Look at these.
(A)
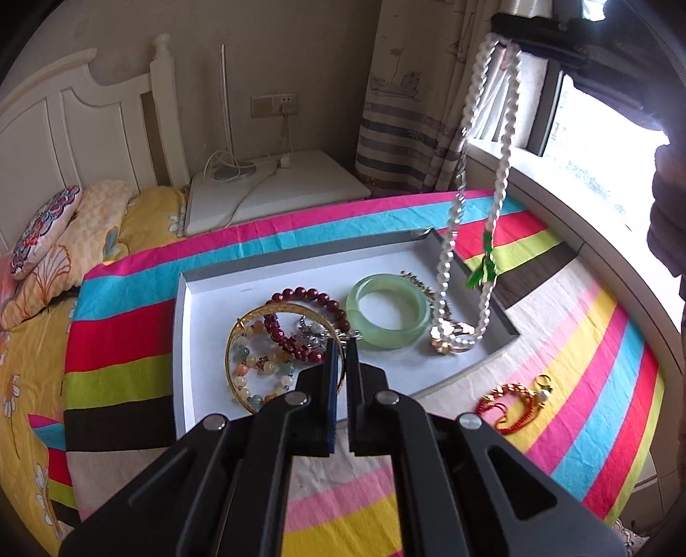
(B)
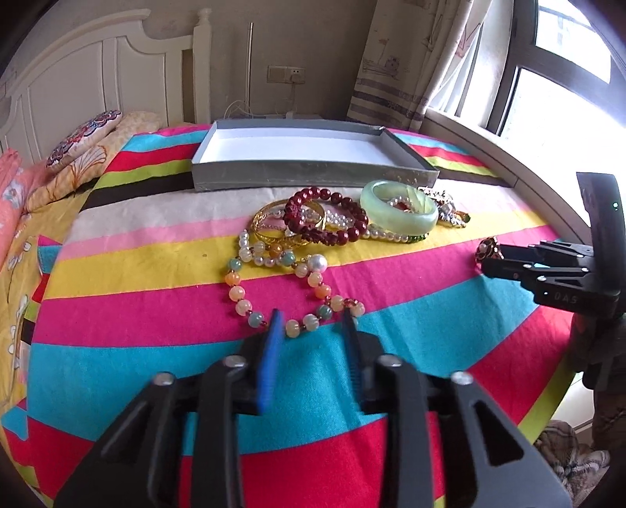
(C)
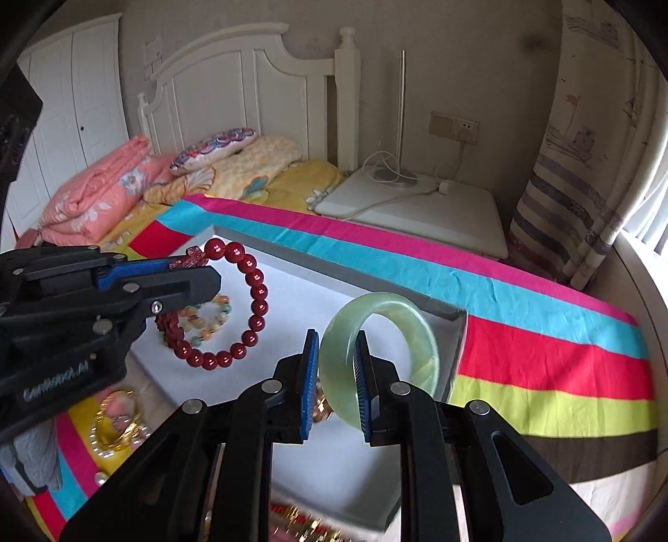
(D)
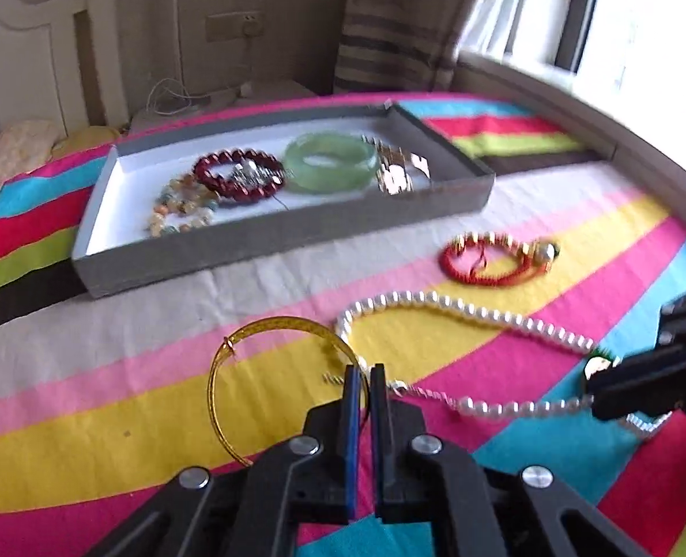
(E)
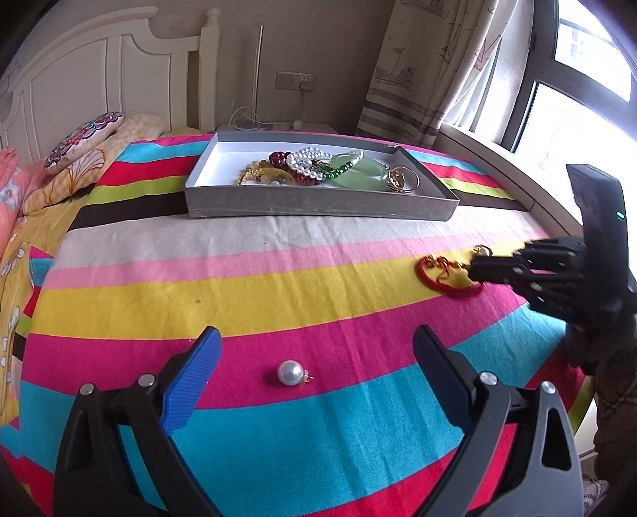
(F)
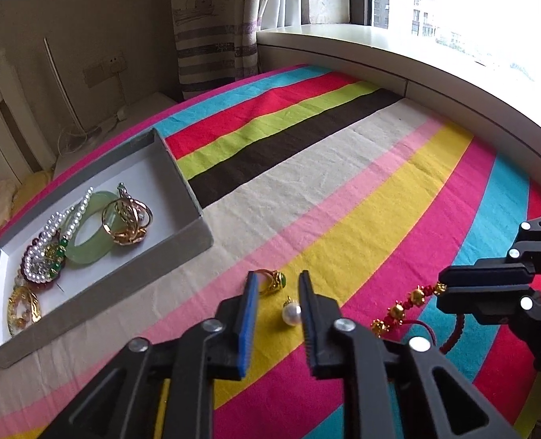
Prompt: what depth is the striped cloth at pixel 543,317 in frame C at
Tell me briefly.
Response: Depth: 20.9 cm.

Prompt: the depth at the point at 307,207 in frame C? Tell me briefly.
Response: Maybe 70.9 cm.

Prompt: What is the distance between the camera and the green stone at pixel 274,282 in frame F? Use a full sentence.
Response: The camera is 15.1 cm from the green stone at pixel 274,282 in frame F.

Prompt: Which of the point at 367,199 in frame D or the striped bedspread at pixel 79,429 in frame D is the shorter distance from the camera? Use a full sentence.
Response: That would be the striped bedspread at pixel 79,429 in frame D.

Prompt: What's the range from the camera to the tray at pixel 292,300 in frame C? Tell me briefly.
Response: 23.3 cm from the camera.

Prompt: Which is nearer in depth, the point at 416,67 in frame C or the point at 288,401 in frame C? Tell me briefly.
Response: That's the point at 288,401 in frame C.

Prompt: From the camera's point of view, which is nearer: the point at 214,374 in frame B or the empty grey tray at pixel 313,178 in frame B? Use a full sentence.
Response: The closer one is the point at 214,374 in frame B.

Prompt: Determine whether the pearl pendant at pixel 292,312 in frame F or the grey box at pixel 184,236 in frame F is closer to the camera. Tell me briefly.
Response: The pearl pendant is the nearer one.

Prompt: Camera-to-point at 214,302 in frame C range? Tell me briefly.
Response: Its depth is about 22.5 cm.

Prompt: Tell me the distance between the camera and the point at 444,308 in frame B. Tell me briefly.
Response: About 15.9 cm.

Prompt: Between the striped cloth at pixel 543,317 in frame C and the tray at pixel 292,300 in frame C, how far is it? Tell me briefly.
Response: About 26.5 cm.

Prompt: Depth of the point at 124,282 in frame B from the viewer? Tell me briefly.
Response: Maybe 14.0 cm.

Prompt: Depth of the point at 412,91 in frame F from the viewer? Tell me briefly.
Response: About 30.8 cm from the camera.

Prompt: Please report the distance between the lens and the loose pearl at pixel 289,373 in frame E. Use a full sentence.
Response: The loose pearl at pixel 289,373 in frame E sits about 11.6 cm away.

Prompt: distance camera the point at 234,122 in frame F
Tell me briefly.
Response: I'd estimate 29.1 cm.

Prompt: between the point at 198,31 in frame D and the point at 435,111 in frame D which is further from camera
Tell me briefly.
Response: the point at 198,31 in frame D

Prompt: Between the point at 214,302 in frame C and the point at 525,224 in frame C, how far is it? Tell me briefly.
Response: Roughly 70.0 cm.

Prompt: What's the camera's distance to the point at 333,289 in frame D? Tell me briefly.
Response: I'd say 19.8 cm.

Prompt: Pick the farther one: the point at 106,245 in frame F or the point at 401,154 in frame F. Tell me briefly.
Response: The point at 401,154 in frame F.

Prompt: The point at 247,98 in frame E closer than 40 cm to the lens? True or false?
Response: false

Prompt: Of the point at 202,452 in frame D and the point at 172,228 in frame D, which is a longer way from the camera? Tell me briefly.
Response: The point at 172,228 in frame D is further away.

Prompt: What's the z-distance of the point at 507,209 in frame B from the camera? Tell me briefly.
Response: I'd estimate 31.4 cm.

